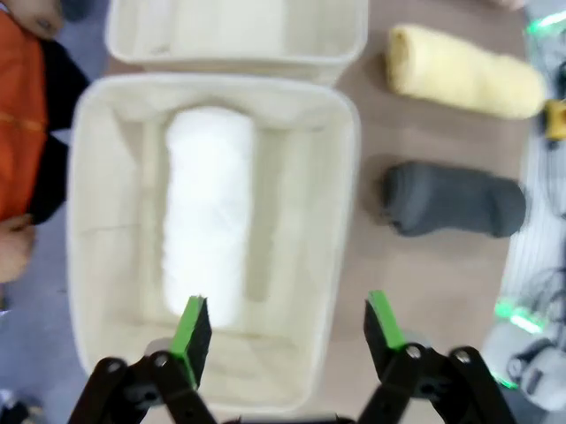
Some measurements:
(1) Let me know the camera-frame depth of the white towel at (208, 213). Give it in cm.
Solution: It's about 28.8 cm away.
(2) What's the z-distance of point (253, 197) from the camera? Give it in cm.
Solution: Around 36.3 cm.
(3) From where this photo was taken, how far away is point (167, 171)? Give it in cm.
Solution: I'd estimate 34.9 cm.
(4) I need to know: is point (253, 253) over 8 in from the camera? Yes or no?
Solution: Yes
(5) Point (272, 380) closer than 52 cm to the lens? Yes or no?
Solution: Yes
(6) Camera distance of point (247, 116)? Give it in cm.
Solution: About 29.8 cm.
